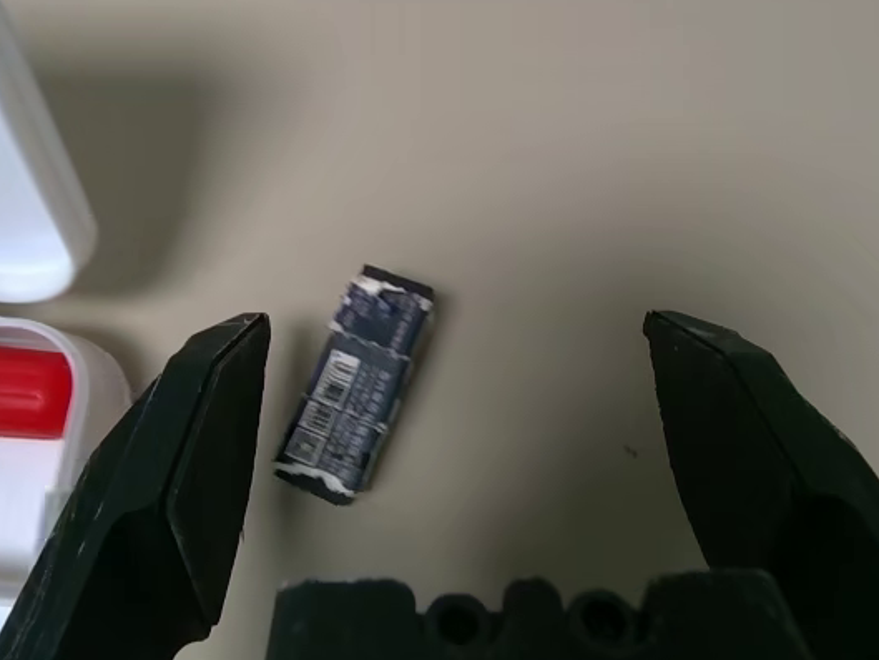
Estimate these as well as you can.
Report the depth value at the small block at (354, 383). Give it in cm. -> I'd estimate 11.9 cm.
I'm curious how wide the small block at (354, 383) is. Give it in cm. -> Somewhere near 1.7 cm.
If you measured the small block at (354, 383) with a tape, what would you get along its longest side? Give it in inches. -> That's around 1.7 in.
